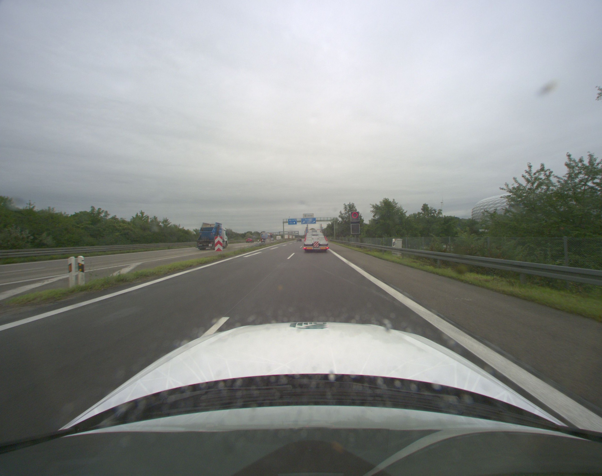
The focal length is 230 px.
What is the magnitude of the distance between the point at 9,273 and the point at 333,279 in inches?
622

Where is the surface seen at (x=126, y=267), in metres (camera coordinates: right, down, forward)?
(-9.88, 1.69, 12.45)

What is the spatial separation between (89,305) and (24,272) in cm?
1073

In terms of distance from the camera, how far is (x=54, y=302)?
5.61 metres

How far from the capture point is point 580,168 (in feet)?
35.8

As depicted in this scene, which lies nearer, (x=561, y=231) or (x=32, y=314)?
(x=32, y=314)

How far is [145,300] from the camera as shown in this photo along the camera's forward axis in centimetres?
582

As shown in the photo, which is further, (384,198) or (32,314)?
(384,198)

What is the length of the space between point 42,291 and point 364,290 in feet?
29.6

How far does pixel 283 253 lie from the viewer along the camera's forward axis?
22003 mm

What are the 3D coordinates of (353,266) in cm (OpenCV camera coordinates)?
(253, 153, 1187)

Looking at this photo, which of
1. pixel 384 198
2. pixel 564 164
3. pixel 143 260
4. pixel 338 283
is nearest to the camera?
pixel 338 283

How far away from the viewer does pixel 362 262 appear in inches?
537

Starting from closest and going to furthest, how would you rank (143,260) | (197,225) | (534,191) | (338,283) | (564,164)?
(338,283) → (564,164) → (534,191) → (143,260) → (197,225)

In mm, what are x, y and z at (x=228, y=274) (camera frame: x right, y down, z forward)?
(-3312, 1606, 9707)

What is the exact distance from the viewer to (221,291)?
21.6 ft

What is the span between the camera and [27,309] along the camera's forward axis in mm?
5088

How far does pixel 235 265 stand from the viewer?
41.1ft

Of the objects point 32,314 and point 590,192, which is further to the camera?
point 590,192

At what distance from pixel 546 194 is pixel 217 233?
32.9 meters

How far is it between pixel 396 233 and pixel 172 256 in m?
41.4

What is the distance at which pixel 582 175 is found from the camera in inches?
443

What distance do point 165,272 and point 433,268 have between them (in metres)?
12.1
